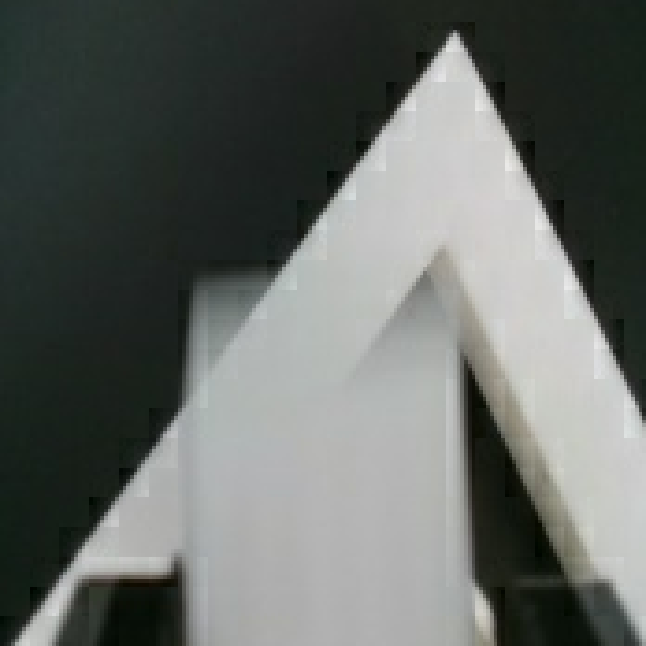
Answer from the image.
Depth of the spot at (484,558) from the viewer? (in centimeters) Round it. 16
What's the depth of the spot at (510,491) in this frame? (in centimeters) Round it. 16
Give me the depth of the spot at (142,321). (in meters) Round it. 0.17
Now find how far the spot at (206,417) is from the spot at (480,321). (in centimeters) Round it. 6
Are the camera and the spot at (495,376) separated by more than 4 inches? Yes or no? Yes.
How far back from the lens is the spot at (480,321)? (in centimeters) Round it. 14
